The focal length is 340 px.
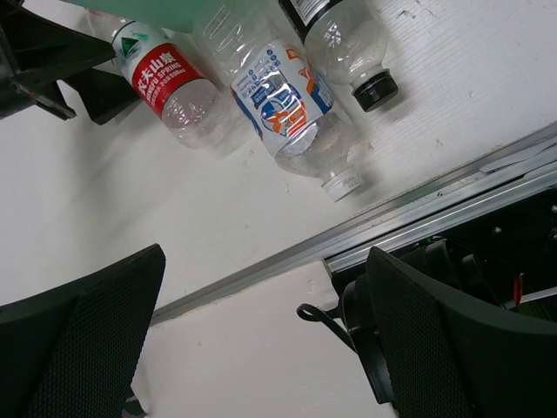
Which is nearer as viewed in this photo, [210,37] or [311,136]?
[311,136]

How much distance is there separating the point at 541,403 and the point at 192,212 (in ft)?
1.271

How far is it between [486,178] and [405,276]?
0.211 meters

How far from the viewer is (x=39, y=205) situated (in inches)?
22.22

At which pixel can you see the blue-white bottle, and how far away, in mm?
(287, 109), 260 mm

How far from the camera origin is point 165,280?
1.511ft

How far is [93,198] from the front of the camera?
1.620 ft

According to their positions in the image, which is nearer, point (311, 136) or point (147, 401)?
point (311, 136)

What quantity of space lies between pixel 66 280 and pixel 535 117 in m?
0.667

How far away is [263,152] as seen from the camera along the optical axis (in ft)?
1.146

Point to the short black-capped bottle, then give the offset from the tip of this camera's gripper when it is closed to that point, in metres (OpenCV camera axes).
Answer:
(348,47), offset (0.056, -0.135, 0.091)

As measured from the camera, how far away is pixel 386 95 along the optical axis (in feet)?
0.808

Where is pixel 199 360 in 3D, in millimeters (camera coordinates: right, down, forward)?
(-106, 195, 454)

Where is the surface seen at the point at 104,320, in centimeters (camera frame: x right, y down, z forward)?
(-5.2, 3.2, 10.2)

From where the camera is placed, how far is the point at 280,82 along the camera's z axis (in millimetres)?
259

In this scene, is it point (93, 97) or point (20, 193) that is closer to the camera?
point (93, 97)

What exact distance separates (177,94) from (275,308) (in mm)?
242

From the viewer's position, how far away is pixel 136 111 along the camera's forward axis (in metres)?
0.418

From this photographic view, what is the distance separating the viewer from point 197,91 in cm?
32.1
